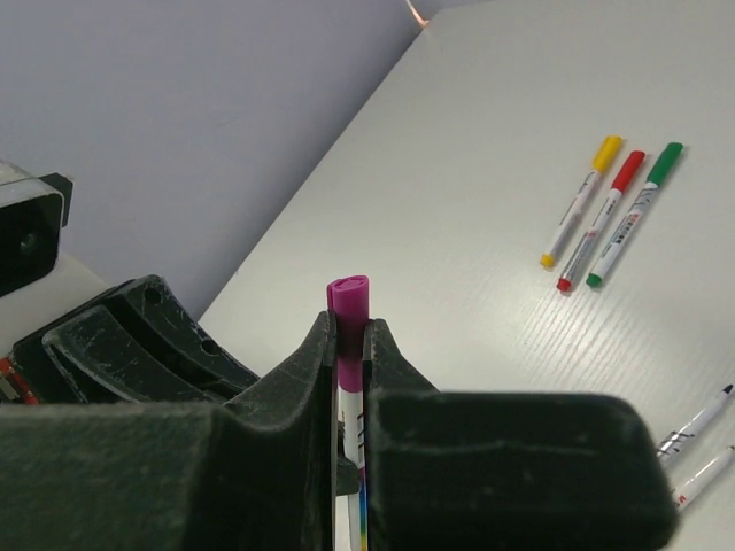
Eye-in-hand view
30 cm — is the spot at pixel <90, 339> closer than that to the camera?
A: Yes
B: No

A

Please identify which of the spot at pixel <481, 293> and the spot at pixel <603, 48> is nearest the camera.
A: the spot at pixel <481, 293>
B: the spot at pixel <603, 48>

A

Could you estimate how far the spot at pixel <489, 234> is from the camera?
A: 75 cm
B: 45 cm

B

Find the real distance, not the image one, between the spot at pixel <276, 272> and the spot at pixel <168, 72>.
A: 18 cm
B: 6 cm
C: 11 cm
D: 31 cm

D

How far does the spot at pixel <128, 56> lie from the point of view of this shot?
A: 33 cm
B: 59 cm

B

